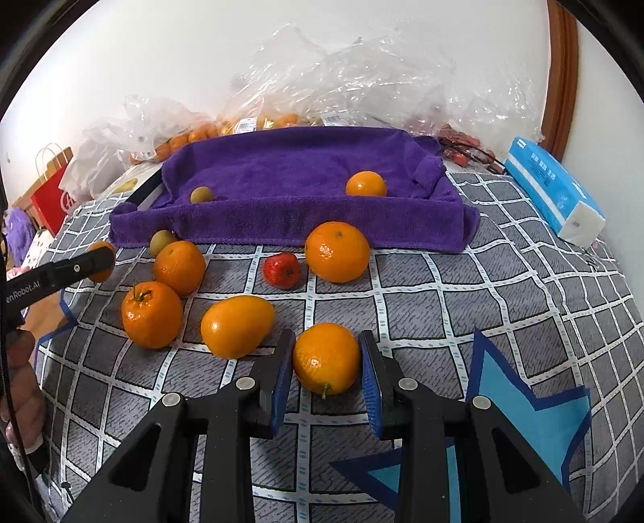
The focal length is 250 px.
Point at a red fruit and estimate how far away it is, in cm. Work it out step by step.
Position in the image: (282, 273)
Edges: (264, 277), (299, 266)
Apparent size = sqrt((299 - 264)^2 + (277 - 266)^2) = 37 px
Physical size ≈ 2.3 cm
Depth = focal length * physical size / apparent size = 250 * 2.3 / 37 = 15.5 cm
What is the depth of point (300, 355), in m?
0.101
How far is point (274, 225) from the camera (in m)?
0.173
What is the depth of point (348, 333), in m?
0.108
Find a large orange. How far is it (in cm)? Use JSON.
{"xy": [180, 264], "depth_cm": 14.2}
